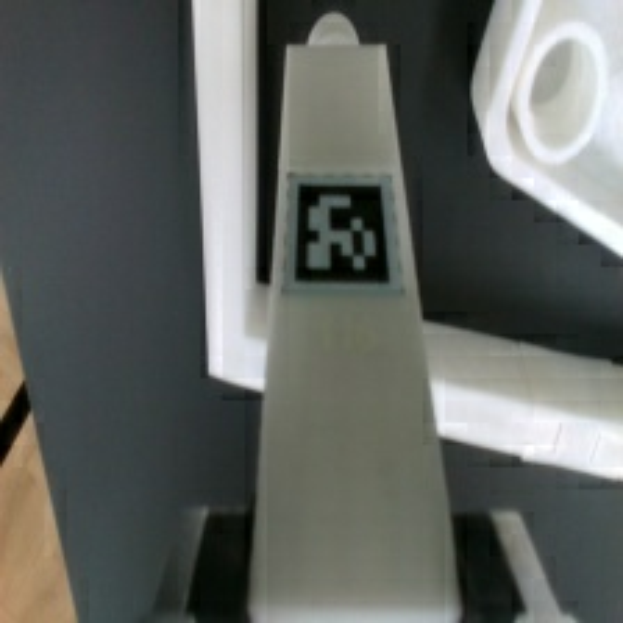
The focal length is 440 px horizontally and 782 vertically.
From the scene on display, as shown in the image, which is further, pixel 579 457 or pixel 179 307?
pixel 179 307

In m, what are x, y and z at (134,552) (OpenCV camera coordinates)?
(-0.144, 0.110, 0.352)

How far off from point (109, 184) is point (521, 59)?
21.0 centimetres

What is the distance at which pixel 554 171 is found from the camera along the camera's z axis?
0.633ft

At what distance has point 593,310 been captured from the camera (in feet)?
0.782

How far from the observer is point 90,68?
22.7 centimetres

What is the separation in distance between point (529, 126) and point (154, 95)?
0.179 m

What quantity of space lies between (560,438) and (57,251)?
292 mm

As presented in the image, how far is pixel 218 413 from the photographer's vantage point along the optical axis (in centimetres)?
29.3

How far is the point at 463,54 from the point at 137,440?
25.1cm

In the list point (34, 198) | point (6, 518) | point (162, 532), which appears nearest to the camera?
point (34, 198)

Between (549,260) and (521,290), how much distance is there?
16 millimetres

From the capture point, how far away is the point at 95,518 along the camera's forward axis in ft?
1.124

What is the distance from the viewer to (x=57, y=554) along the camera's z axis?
4.826 ft

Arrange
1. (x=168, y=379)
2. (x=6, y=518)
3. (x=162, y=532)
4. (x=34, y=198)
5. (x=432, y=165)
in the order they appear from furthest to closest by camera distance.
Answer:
(x=6, y=518) → (x=162, y=532) → (x=168, y=379) → (x=34, y=198) → (x=432, y=165)

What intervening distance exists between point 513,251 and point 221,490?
0.698ft

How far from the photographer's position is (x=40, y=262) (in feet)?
0.884

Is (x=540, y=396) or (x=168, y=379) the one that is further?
(x=168, y=379)

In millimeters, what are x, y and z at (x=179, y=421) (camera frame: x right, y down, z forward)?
(-93, 44, 299)

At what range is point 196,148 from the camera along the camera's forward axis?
23.5cm

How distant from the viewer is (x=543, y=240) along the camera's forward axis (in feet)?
0.752

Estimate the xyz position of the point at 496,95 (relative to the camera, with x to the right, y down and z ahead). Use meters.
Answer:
(0.073, -0.048, 0.179)

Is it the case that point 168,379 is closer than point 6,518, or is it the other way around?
point 168,379
